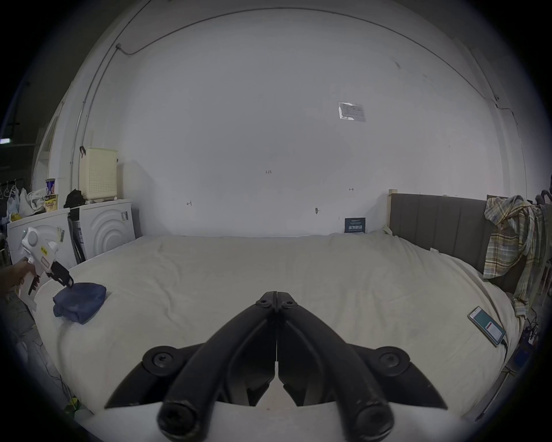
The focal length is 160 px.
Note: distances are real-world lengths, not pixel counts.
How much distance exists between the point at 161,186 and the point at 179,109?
0.700 metres

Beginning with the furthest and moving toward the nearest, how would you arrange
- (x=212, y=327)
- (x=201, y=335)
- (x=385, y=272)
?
1. (x=385, y=272)
2. (x=212, y=327)
3. (x=201, y=335)

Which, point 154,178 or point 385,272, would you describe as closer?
point 385,272

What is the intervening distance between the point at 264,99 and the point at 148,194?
127.2 cm

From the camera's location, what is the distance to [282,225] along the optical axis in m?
1.171

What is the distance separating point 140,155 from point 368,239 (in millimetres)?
2016

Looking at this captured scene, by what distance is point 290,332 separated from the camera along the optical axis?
0.234ft

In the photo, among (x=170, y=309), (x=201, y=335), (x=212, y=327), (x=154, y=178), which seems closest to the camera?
(x=201, y=335)

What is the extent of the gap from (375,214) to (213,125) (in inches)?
56.61

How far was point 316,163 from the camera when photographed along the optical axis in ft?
3.585

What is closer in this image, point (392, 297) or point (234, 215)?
point (392, 297)

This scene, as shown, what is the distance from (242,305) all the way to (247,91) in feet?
4.586

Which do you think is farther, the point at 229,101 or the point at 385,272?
the point at 229,101

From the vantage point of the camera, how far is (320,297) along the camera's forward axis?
42.8 cm

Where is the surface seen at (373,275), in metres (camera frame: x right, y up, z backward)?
(0.353, -0.197, -0.501)

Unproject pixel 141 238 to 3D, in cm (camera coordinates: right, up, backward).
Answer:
(-104.0, -13.5, -98.3)

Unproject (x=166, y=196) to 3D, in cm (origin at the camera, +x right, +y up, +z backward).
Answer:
(-92.4, 21.1, -117.0)

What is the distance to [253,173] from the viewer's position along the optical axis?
3.676ft

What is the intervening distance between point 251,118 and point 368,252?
3.810 feet

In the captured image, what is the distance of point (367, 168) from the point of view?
1080 mm

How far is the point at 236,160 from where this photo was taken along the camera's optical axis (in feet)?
3.638

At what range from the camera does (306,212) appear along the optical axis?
3.779 ft

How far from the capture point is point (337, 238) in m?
1.012
